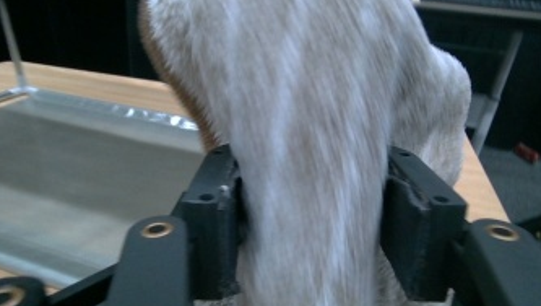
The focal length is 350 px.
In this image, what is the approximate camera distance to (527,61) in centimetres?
163.2

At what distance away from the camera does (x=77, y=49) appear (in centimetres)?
149.0

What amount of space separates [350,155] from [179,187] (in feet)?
0.886

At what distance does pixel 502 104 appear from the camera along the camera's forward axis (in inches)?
68.93

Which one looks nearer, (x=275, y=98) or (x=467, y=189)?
(x=275, y=98)

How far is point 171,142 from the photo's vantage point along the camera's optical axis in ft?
1.351

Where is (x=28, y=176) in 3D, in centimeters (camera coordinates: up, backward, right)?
(-2.2, -33.7, -22.9)

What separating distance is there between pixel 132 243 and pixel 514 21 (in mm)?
1250

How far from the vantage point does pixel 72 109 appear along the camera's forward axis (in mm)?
483

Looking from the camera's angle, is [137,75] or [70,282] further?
[137,75]

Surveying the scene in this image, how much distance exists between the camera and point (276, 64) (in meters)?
0.085

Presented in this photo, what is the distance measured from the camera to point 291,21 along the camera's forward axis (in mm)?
83

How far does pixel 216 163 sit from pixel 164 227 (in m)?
0.025

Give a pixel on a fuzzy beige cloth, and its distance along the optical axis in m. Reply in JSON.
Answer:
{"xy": [301, 87], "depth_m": 0.083}

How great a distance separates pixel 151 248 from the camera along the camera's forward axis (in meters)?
0.063

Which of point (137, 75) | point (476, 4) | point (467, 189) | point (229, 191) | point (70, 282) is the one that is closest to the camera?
point (229, 191)

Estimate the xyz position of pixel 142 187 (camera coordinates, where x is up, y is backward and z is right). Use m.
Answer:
(-0.032, -0.328, -0.118)

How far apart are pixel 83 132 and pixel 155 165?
0.402 ft
